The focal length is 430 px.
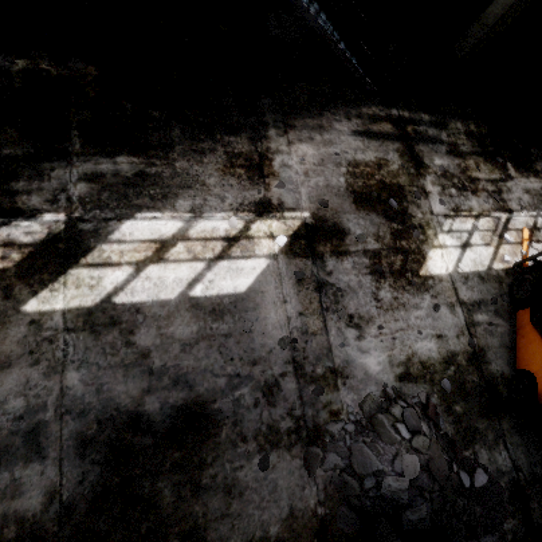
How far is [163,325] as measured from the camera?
19.0 ft

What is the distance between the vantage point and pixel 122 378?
17.9ft

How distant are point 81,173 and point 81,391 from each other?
2.77 m

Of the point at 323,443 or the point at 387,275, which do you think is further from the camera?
the point at 387,275

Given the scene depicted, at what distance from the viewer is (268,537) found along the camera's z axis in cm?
543

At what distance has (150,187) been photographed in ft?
20.7

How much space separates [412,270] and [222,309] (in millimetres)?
3383

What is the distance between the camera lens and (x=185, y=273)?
19.9 feet

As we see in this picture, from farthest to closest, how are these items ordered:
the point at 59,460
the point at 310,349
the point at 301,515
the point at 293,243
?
the point at 293,243 > the point at 310,349 > the point at 301,515 > the point at 59,460

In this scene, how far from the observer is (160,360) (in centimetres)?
565

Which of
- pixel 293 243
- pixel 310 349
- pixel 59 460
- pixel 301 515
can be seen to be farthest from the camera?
pixel 293 243

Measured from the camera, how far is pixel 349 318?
6.63 metres

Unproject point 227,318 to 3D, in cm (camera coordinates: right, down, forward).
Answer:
(-55, 61, 605)

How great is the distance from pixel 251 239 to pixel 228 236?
34 centimetres

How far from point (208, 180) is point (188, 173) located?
308 millimetres

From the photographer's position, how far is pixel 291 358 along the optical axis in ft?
20.2

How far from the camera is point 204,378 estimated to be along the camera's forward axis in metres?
5.73

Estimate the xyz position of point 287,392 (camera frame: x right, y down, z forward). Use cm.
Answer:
(26, 157, 600)

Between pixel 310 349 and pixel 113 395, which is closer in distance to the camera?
pixel 113 395

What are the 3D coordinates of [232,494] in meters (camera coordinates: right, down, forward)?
(-0.39, 2.52, 5.45)

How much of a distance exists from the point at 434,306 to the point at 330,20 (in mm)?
5275

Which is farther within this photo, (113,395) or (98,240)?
(98,240)

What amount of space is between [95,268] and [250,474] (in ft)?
10.2
